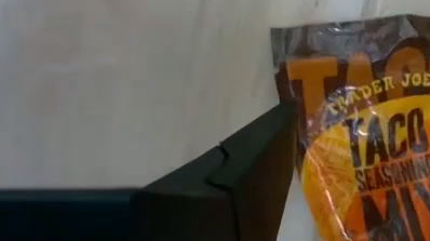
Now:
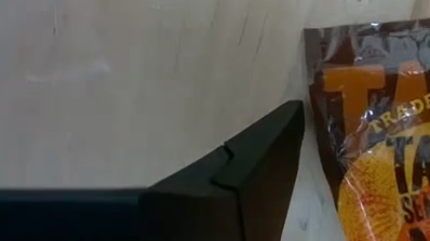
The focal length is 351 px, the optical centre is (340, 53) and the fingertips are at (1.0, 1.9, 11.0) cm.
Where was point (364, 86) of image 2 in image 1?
[320, 75]
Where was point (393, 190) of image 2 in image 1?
[348, 164]
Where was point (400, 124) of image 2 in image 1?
[352, 107]
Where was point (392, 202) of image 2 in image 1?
[347, 174]
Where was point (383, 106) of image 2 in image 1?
[336, 92]
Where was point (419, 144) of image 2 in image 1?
[370, 124]
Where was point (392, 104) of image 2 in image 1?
[344, 90]
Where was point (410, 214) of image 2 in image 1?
[362, 184]
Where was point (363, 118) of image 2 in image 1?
[321, 102]
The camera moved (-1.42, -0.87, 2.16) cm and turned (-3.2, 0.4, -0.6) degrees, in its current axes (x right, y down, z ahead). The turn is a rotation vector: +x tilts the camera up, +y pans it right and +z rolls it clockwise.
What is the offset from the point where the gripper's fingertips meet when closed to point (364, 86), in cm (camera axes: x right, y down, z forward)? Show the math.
In image 1: (320, 75)
Lens distortion: small
Corrected for the turn = (320, 75) rotated by (3.2, -0.4, 0.6) degrees = (317, 55)
Disparity in x = 317 - 364 = -47 px
Pixels from centre = 317 - 340 = -23 px
Depth = (focal length * move right - pixels from centre * move ahead) / disparity = (351 * (-1.42) - (-23) * 2.16) / (-47) = (-498.42 - (-49.68)) / (-47) = -448.74 / (-47) = 9.5 cm
Right of the camera = (x - centre x) * depth / focal length = (364 - 340) * 9.5 / 351 = 0.6 cm
Down from the camera = (y - centre y) * depth / focal length = (86 - 53) * 9.5 / 351 = 0.9 cm
Offset = (right, down, depth) - fingertips = (0.6, 0.9, 9.5) - (1.0, 1.9, 11.0) = (-0.4, -1.0, -1.5) cm
Would closing now pinch that exact spot? maybe
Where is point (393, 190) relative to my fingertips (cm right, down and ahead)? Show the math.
In image 1: (348, 164)
Lens distortion: small
Corrected for the turn = (348, 164) rotated by (3.2, -0.4, 0.6) degrees = (344, 143)
Disparity in x = 344 - 393 = -49 px
Pixels from centre = 344 - 340 = 4 px
Depth = (focal length * move right - pixels from centre * move ahead) / disparity = (351 * (-1.42) - 4 * 2.16) / (-49) = (-498.42 - 8.64) / (-49) = -507.06 / (-49) = 10.3 cm
Right of the camera = (x - centre x) * depth / focal length = (393 - 340) * 10.3 / 351 = 1.6 cm
Down from the camera = (y - centre y) * depth / focal length = (190 - 53) * 10.3 / 351 = 4.0 cm
Offset = (right, down, depth) - fingertips = (1.6, 4.0, 10.3) - (1.0, 1.9, 11.0) = (0.6, 2.1, -0.7) cm
Would closing now pinch that exact spot? no
